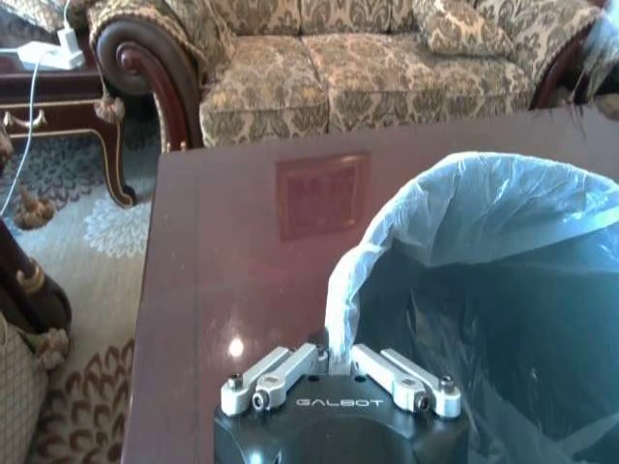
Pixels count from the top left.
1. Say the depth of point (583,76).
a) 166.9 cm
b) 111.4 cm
a
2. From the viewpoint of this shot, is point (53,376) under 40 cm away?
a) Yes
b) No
b
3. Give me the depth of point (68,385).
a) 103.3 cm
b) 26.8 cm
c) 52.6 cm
a
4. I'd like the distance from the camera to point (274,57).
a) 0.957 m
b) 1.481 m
b
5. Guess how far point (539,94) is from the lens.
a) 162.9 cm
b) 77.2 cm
a
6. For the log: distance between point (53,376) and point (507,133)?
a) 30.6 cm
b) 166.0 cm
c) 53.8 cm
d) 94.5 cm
b
